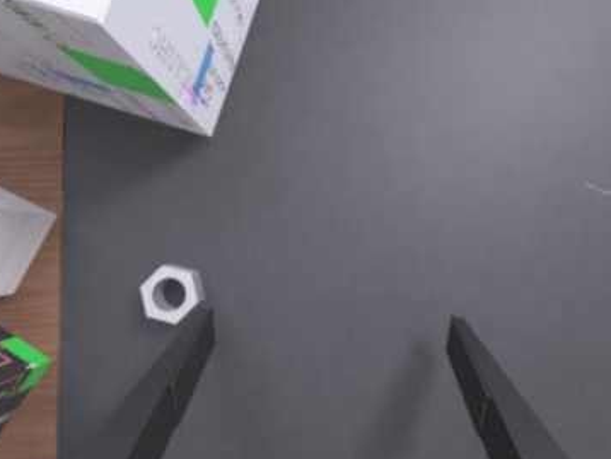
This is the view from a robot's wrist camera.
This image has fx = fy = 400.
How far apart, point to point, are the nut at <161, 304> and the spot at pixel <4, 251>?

approximately 5.6 cm

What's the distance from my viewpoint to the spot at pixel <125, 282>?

approximately 16.5 cm

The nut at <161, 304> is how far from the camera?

approximately 15.9 cm

